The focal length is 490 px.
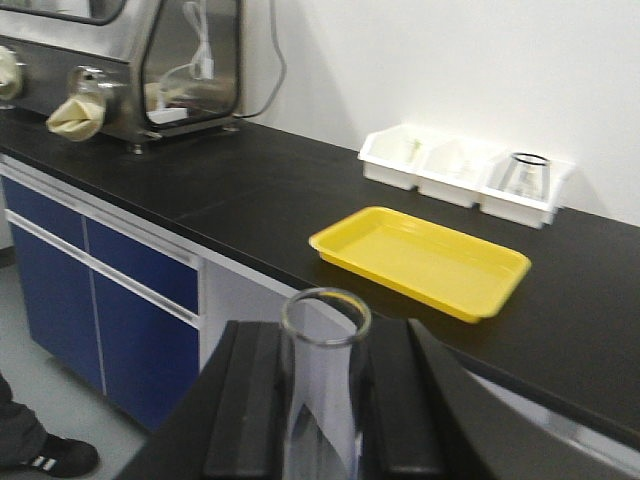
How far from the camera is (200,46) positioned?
4.696 feet

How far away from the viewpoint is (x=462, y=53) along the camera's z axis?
1.287 m

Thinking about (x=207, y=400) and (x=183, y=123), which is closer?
(x=207, y=400)

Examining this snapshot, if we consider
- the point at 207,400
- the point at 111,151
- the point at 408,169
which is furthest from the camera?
the point at 111,151

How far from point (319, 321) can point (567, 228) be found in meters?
1.152

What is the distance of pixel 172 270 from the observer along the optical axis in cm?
107.7

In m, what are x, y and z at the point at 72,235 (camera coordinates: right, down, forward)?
(-0.642, 0.025, 1.286)

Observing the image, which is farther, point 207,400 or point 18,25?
point 18,25

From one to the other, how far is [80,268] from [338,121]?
85.8cm

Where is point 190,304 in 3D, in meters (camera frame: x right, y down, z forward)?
(-0.283, 0.172, 1.079)

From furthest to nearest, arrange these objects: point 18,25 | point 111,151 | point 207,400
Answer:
1. point 18,25
2. point 111,151
3. point 207,400

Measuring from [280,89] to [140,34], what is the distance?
51.7 cm

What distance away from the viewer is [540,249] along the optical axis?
1.011m

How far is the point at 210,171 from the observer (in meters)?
1.268

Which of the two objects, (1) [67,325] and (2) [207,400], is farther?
(1) [67,325]

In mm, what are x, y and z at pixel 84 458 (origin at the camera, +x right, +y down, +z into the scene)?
(-628, 620, 1325)

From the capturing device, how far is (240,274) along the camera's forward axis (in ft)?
3.017

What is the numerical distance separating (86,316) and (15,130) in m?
0.582

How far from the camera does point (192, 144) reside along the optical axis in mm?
1458

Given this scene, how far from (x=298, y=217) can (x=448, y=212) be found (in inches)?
14.04

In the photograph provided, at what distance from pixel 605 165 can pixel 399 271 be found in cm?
65.7

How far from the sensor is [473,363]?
677 mm

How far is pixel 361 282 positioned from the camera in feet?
2.712
